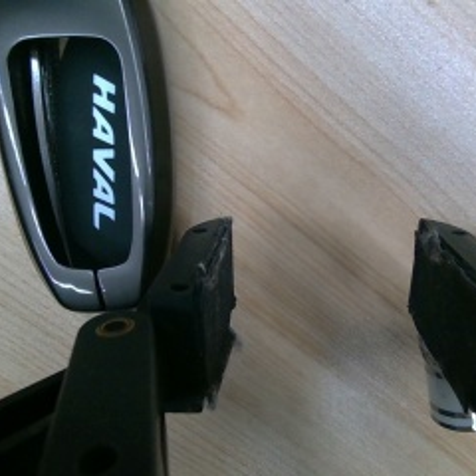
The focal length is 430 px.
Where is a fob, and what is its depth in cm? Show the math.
Pixel: (82, 149)
Opposite edges: (3, 159), (169, 143)
Size in the image = √((169 - 3)² + (159 - 143)²) = 167 px
Actual size ≈ 3.9 cm
Distance from the camera = focal length · actual size / size in the image = 430 · 3.9 / 167 = 10.0 cm
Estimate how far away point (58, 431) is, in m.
0.050
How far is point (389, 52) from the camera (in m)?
0.116
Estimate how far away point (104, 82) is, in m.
0.101
